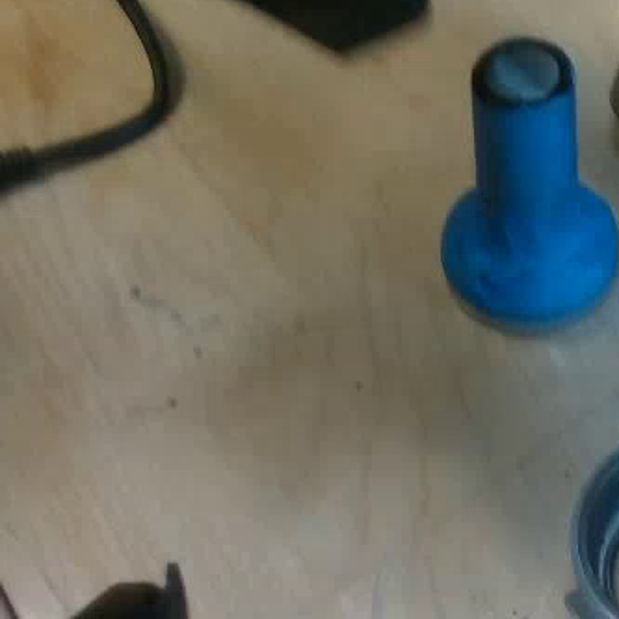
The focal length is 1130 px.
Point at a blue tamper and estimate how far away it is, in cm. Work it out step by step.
Pixel: (528, 251)
Endpoints: (530, 39), (530, 328)
Apparent size = 328 - 39 = 289 px
True size ~ 7.6 cm
Distance = focal length * true size / apparent size = 1130 * 7.6 / 289 = 29.7 cm
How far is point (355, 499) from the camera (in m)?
0.292
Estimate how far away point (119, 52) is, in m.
0.389
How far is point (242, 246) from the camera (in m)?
0.341
